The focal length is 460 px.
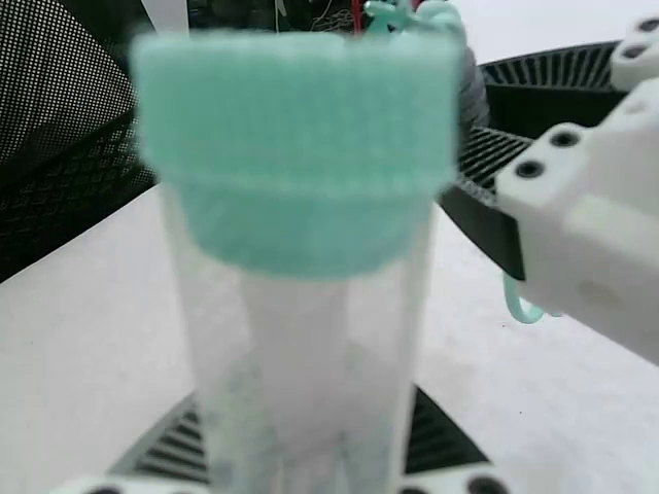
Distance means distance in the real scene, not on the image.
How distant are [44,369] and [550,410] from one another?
0.922 feet

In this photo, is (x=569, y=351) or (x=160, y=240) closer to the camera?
(x=569, y=351)

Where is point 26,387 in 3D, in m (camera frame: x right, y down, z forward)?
(-0.181, 0.083, 0.276)

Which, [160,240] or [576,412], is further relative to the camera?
[160,240]

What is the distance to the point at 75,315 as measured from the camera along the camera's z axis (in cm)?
30.3

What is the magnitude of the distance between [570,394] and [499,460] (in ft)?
0.15

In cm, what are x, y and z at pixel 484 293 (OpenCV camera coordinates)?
(8.4, 2.6, 25.6)

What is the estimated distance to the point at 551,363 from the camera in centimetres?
22.5

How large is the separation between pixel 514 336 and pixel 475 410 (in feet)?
0.15

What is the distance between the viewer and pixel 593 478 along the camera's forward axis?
7.54 inches

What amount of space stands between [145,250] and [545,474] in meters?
0.27

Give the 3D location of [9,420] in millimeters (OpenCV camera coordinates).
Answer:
(-184, 99, 265)

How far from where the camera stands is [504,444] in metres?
0.21

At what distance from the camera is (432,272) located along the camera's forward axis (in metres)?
0.27

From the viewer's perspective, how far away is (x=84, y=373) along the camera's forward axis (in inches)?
10.85

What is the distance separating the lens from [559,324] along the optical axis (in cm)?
23.6

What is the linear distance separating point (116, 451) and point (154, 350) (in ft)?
0.19

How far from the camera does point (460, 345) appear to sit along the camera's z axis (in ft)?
0.79

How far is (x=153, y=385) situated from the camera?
0.860ft

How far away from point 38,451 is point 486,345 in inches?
9.62
